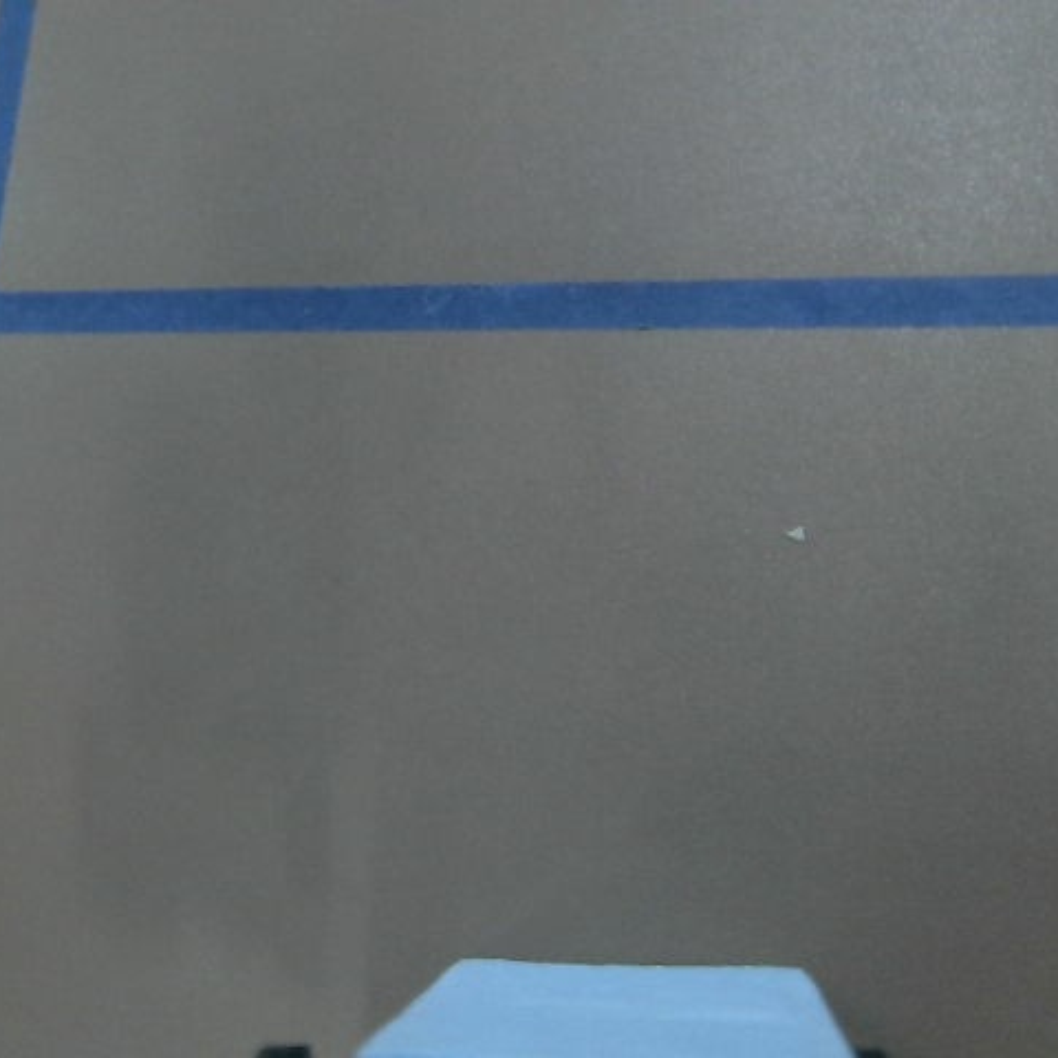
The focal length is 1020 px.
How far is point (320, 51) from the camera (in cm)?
22.9
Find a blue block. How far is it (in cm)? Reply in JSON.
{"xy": [488, 1008], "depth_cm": 15.9}
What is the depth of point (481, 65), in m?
0.220
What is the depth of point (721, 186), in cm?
20.4
